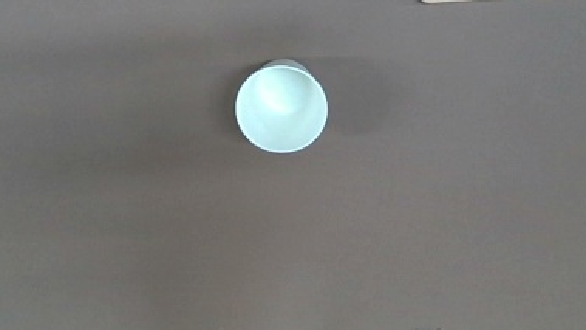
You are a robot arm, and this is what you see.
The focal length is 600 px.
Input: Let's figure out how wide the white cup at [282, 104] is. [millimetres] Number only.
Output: 82
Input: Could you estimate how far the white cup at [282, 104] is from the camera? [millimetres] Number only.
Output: 566
